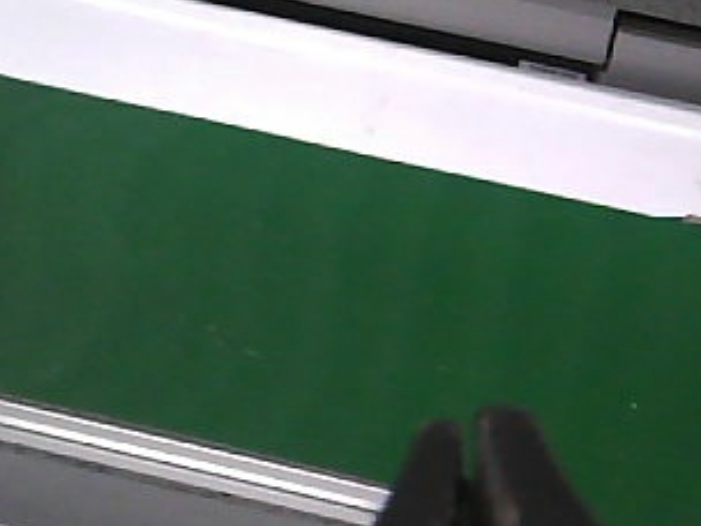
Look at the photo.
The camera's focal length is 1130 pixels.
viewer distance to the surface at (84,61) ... 60.2 centimetres
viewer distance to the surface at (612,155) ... 56.7 centimetres
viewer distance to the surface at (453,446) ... 10.5 centimetres
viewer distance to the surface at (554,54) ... 61.4 centimetres
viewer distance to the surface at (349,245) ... 41.3 centimetres
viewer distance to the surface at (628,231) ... 42.4 centimetres
